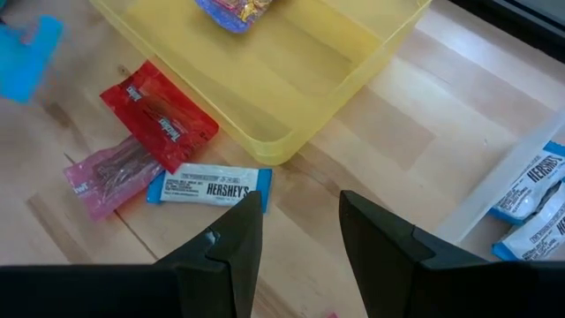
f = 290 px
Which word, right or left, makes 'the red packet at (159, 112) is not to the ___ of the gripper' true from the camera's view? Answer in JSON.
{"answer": "right"}
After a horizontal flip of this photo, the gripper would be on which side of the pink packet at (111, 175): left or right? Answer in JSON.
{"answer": "left"}
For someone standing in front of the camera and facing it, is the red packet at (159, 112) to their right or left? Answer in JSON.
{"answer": "right"}
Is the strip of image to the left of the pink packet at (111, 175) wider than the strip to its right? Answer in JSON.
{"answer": "no"}
